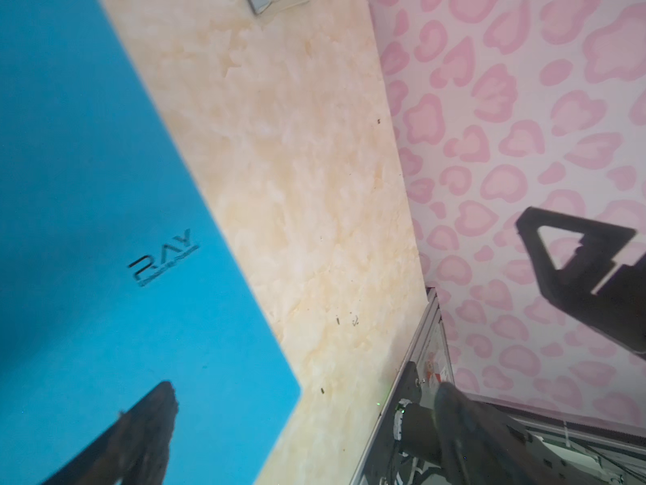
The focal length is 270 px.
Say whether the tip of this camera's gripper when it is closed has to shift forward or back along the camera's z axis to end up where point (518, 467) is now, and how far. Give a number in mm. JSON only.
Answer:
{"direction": "back", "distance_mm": 31}

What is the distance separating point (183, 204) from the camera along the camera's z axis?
0.561 ft

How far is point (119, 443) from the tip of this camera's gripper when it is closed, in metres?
0.05

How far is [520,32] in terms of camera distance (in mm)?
458

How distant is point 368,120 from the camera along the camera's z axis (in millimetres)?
447

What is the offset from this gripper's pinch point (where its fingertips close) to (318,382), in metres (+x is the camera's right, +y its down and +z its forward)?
(0.002, 0.088, 0.195)

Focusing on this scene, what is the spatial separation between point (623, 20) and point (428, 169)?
0.985 feet

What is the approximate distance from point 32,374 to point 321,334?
0.23 metres

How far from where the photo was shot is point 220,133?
214mm

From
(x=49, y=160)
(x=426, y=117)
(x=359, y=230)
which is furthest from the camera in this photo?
(x=426, y=117)

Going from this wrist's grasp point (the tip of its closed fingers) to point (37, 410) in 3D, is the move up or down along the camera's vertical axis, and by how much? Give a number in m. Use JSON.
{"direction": "down", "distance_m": 0.019}

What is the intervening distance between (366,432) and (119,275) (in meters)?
0.35

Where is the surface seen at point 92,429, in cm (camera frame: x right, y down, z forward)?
(-11.3, 8.6, 12.3)

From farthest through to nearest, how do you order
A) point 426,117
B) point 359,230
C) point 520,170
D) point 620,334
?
point 426,117, point 520,170, point 359,230, point 620,334

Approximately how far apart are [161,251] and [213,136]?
9.8cm

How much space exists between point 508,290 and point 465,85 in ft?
1.28

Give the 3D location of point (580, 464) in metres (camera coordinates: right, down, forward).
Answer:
(0.511, 0.412, 0.583)

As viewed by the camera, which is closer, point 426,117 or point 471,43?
point 471,43

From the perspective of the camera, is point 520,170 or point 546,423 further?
point 546,423

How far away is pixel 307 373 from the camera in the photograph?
275mm

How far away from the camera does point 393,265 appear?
476 millimetres

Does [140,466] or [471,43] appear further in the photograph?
[471,43]

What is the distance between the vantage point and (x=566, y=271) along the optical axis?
214mm

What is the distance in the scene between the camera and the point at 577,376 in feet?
1.94

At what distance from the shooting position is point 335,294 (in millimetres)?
327

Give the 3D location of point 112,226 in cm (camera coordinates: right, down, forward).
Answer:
(-11.6, -0.8, 14.0)

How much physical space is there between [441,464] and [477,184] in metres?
0.45
